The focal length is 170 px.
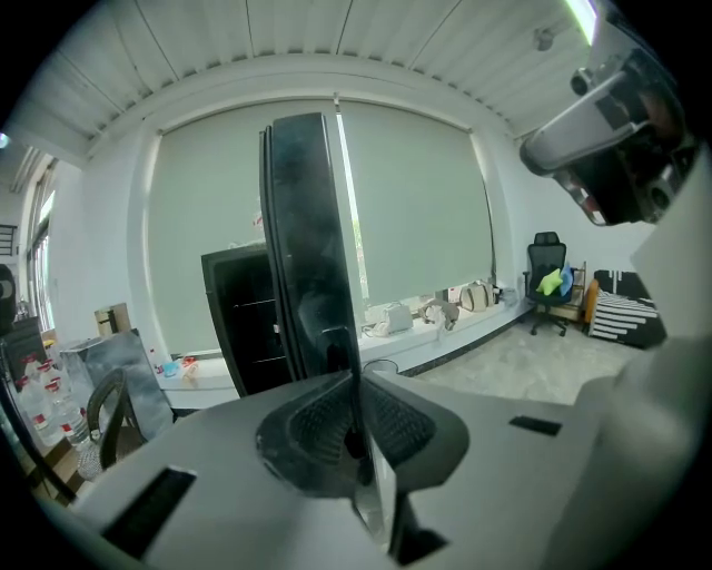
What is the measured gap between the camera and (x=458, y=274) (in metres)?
1.544

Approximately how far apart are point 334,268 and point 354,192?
1.325m

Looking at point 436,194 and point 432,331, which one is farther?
point 436,194

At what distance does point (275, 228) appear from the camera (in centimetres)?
10.4

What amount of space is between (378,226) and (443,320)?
0.914m

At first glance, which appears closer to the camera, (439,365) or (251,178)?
(251,178)

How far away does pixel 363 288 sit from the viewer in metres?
1.296

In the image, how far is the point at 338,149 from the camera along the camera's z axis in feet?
3.730

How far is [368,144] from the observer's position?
3.895ft

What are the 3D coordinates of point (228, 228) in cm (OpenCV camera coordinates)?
(-89.3, -43.2, 101.5)

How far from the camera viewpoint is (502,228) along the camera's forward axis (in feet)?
5.067

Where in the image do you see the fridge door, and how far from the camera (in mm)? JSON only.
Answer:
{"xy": [306, 246], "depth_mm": 105}

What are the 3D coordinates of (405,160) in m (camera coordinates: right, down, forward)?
(0.477, -1.164, 1.280)

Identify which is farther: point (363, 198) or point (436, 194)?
point (436, 194)

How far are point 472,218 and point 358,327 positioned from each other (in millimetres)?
1670

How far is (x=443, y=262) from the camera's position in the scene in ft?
4.835

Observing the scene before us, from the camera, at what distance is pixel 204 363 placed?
1008mm

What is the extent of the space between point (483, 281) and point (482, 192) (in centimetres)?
107.9
